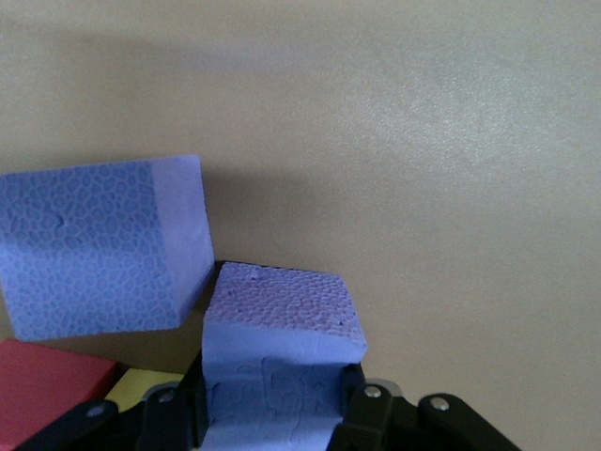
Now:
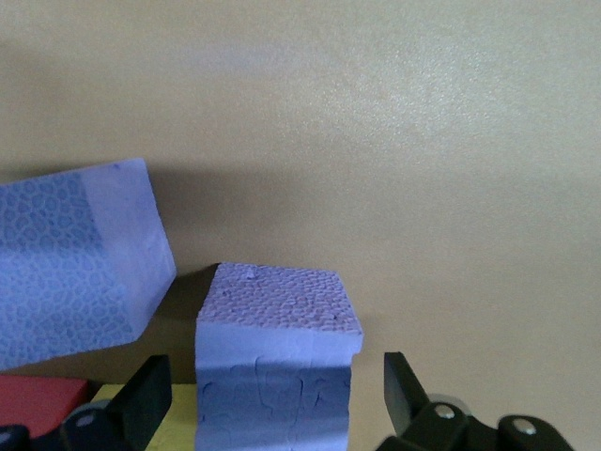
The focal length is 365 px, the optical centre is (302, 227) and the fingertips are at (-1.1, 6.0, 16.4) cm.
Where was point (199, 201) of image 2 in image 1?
[245, 202]
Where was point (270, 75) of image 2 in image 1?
[329, 89]
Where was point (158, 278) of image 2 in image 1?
[200, 270]
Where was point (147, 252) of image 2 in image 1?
[194, 244]
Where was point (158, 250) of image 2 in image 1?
[202, 244]
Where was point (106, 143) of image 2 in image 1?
[167, 138]
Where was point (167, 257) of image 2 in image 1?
[208, 252]
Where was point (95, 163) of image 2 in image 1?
[153, 155]
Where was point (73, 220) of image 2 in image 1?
[138, 205]
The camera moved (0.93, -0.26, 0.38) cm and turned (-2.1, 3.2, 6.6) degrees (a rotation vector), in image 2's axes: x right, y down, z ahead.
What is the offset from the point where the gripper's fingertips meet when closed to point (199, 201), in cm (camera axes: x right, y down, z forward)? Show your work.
Same point in image 1: (245, 202)
Lens distortion: small
Without the rotation = (245, 202) rotated by (2.1, -3.2, -6.6) degrees = (220, 196)
Parallax in x = 220 − 199 = 21 px
Pixels from centre = 220 − 302 = -82 px
Depth = (focal length × move right − pixels from centre × move ahead) / parallax = (365 × 0.93 − (-82) × 0.38) / 21 = (339.45 − (-31.16)) / 21 = 370.61 / 21 = 17.6 cm
Right of the camera = (x − centre x) × depth / focal length = (199 − 302) × 17.6 / 365 = -5.0 cm
Down from the camera = (y − centre y) × depth / focal length = (201 − 227) × 17.6 / 365 = -1.3 cm
Offset = (right, down, depth) − fingertips = (-5.0, -1.3, 17.6) − (-1.1, 6.0, 16.4) = (-3.9, -7.3, 1.2) cm
Between the fingers? no
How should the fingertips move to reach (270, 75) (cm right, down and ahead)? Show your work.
Same point in image 1: (329, 89)
Lens distortion: small
Without the rotation = (329, 89) rotated by (2.1, -3.2, -6.6) degrees = (292, 73)
Parallax in x = 292 − 270 = 22 px
Pixels from centre = 292 − 302 = -10 px
Depth = (focal length × move right − pixels from centre × move ahead) / parallax = (365 × 0.93 − (-10) × 0.38) / 22 = (339.45 − (-3.8)) / 22 = 343.25 / 22 = 15.6 cm
Right of the camera = (x − centre x) × depth / focal length = (270 − 302) × 15.6 / 365 = -1.4 cm
Down from the camera = (y − centre y) × depth / focal length = (75 − 227) × 15.6 / 365 = -6.5 cm
Offset = (right, down, depth) − fingertips = (-1.4, -6.5, 15.6) − (-1.1, 6.0, 16.4) = (-0.3, -12.5, -0.8) cm
Between the fingers? no
